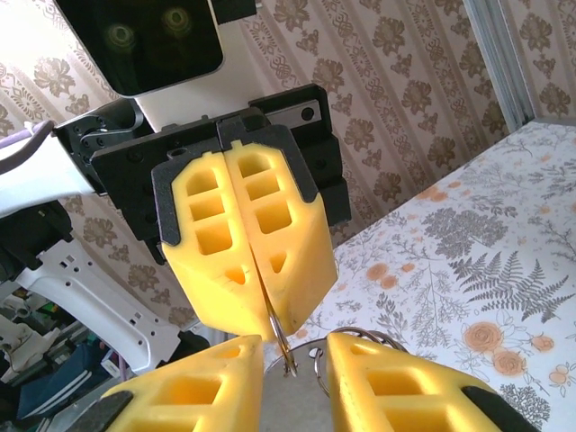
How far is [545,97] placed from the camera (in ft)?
2.28

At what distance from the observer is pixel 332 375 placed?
0.08m

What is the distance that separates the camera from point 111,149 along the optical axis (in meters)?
0.14

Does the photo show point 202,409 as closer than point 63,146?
Yes

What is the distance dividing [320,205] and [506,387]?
356 mm

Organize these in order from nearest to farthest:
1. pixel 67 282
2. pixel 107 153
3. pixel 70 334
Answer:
1. pixel 107 153
2. pixel 67 282
3. pixel 70 334

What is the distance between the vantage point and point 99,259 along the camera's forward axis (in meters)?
0.74

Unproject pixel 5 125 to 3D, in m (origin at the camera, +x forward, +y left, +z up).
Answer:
(0.635, 0.521, 0.165)

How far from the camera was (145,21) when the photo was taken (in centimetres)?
11.1

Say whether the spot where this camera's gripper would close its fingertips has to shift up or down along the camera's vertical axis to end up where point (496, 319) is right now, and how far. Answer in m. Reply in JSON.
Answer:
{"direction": "down", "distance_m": 0.086}

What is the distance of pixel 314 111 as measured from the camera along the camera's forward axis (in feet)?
0.53

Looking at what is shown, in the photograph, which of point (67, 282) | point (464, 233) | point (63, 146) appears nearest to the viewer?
point (63, 146)

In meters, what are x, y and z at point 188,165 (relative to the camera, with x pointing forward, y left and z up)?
(0.125, 0.036, 0.018)

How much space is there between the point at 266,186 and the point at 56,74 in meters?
0.69

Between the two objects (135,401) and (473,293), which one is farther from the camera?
(473,293)

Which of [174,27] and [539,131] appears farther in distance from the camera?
[539,131]

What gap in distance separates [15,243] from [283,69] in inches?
20.36

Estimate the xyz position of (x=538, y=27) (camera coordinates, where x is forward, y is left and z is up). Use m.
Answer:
(0.618, -0.441, 0.334)

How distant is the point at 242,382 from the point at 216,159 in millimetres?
79

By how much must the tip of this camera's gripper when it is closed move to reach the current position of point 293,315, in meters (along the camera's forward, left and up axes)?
(0.004, 0.000, 0.008)

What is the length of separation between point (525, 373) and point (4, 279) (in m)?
0.54

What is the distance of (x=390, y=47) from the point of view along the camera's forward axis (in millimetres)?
690

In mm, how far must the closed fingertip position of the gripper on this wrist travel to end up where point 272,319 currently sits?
11

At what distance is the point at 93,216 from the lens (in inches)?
27.95

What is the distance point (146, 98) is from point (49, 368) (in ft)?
4.29

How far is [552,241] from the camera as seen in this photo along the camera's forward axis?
17.61 inches

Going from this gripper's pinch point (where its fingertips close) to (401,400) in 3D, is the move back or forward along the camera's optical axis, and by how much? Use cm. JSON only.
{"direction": "back", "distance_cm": 3.3}
